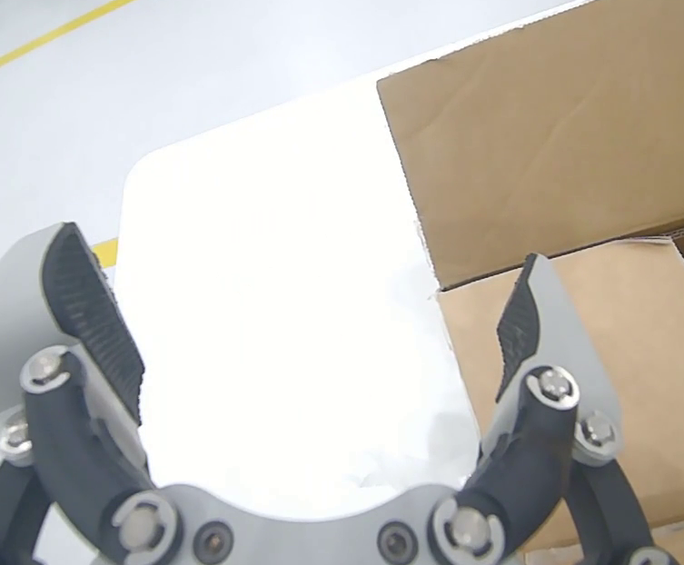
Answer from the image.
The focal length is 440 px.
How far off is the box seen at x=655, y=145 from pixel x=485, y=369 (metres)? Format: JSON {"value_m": 0.15}
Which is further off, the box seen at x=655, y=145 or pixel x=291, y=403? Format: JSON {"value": "pixel x=291, y=403"}
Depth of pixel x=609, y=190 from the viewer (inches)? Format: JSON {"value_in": 9}
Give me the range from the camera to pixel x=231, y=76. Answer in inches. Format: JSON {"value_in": 60}
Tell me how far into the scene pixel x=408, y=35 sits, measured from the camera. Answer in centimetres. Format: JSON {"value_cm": 137}
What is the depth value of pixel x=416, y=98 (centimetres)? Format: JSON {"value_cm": 22}
